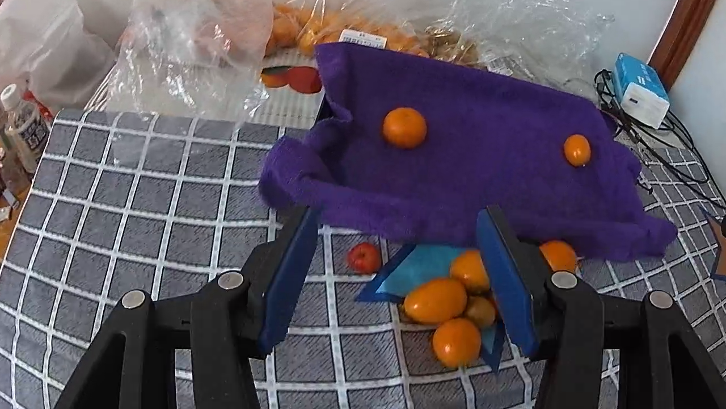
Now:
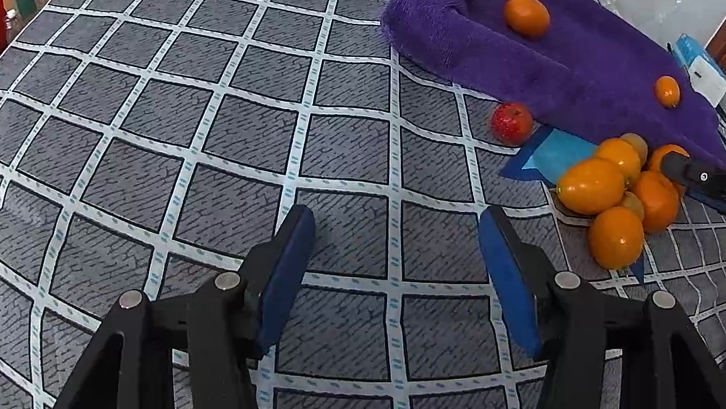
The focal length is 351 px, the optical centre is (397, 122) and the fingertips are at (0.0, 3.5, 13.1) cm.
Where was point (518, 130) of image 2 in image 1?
[365, 267]
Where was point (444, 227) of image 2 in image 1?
[305, 346]
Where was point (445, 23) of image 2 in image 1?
[300, 189]
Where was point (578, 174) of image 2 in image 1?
[416, 298]
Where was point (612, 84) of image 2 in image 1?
[503, 167]
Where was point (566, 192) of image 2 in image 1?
[411, 308]
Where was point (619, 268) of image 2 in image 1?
[463, 362]
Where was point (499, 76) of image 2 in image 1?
[354, 218]
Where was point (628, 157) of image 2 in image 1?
[474, 271]
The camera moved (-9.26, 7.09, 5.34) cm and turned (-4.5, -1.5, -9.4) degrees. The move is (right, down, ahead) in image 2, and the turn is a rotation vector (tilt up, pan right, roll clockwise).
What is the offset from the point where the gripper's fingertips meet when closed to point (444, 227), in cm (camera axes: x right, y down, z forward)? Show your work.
In image 1: (305, 346)
Lens distortion: too large to triangulate
Estimated depth ≈ 13.7 cm
Right of the camera ≈ 1.9 cm
Down from the camera ≈ 4.3 cm
Offset = (right, down, depth) − fingertips = (1.9, 4.3, 13.7) − (0.0, 3.5, 13.1) = (1.9, 0.8, 0.6) cm
If I closed now, would that point be between the fingertips? yes
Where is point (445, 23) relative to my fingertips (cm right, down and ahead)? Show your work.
In image 1: (300, 189)
Lens distortion: small
Without the rotation = (300, 189) rotated by (4.5, 1.5, 9.4) degrees = (303, 145)
Shift in x = 303 − 445 = -142 px
Pixels from centre = 303 − 397 = -94 px
Depth = (focal length × move right − pixels from centre × move ahead) ÷ shift = (351 × (-9.26) − (-94) × 5.34) ÷ (-142) = (-3250.26 − (-501.96)) ÷ (-142) = -2748.3 ÷ (-142) = 19.4 cm
Right of the camera ≈ 2.8 cm
Down from the camera ≈ -5.7 cm
Offset = (right, down, depth) − fingertips = (2.8, -5.7, 19.4) − (0.0, 3.5, 13.1) = (2.8, -9.2, 6.3) cm
If I closed now, would that point be between the fingertips? no
